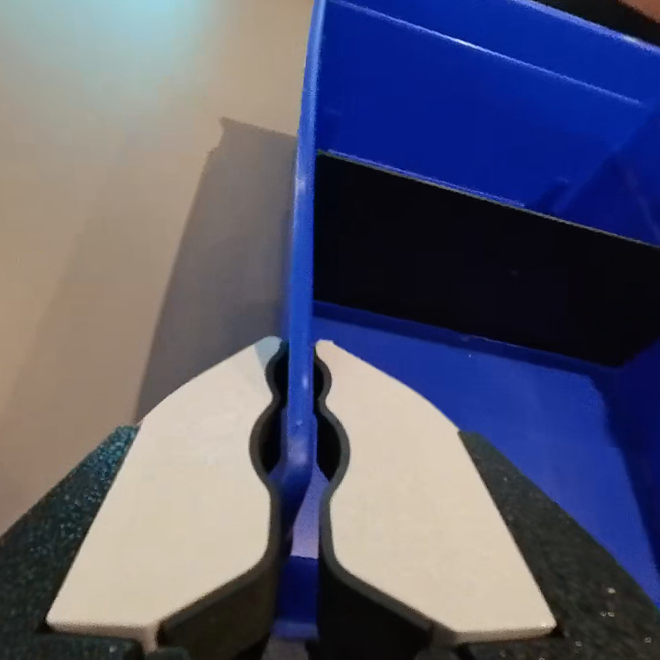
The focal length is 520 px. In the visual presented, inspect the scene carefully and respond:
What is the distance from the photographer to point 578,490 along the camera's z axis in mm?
234

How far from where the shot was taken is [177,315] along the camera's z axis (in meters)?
0.229

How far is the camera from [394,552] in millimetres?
71

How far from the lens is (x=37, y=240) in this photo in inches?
9.06

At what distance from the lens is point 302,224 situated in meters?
0.141

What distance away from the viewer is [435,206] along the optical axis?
0.213m

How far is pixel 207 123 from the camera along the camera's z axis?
1.063 feet

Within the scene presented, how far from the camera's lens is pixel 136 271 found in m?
0.237

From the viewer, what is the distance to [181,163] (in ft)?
0.965
